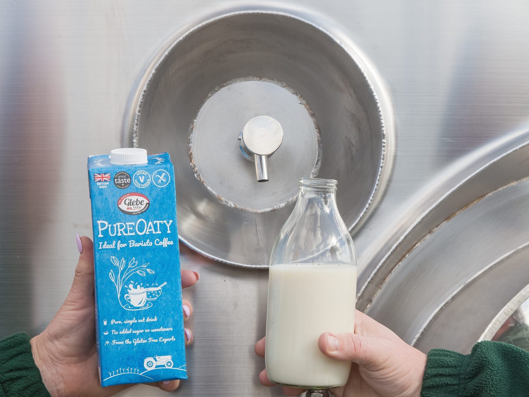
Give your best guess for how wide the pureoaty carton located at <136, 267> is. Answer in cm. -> 7cm
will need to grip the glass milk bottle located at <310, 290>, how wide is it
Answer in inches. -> 3in
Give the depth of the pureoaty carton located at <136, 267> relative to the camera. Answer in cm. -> 64cm
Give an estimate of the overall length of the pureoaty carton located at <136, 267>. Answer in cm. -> 20cm
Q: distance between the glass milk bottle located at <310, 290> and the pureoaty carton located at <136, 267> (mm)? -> 151mm
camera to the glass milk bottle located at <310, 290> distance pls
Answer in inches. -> 26in
